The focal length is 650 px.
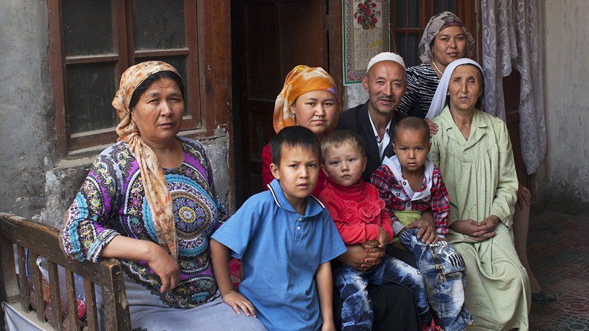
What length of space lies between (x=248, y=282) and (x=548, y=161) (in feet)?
16.8

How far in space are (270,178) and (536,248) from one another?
3583 millimetres

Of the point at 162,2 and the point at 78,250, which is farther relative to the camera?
the point at 162,2

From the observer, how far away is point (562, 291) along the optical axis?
15.9 ft

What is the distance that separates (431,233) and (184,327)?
4.38ft

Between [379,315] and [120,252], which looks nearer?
[120,252]

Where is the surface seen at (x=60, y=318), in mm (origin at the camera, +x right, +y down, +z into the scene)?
(-975, 639, 2703)

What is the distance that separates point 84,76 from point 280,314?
173 centimetres

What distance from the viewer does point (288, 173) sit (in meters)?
2.65

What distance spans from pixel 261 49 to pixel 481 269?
277 cm

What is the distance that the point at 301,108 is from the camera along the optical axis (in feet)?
10.4

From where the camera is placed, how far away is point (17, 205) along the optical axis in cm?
316

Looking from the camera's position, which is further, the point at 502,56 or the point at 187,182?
the point at 502,56

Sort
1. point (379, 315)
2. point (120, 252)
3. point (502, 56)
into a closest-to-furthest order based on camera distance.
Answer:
point (120, 252), point (379, 315), point (502, 56)

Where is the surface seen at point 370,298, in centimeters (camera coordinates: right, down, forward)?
(34, 60, 292)

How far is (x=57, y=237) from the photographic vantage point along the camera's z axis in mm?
2555

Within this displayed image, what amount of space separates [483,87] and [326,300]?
5.52 feet

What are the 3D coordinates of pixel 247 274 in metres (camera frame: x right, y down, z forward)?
(-0.20, 0.47, 2.79)

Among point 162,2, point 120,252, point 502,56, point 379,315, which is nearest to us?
point 120,252

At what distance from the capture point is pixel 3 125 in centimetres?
309

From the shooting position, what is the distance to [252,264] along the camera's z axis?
8.97ft

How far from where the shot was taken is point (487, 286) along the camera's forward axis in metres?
3.52

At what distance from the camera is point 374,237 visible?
296 centimetres
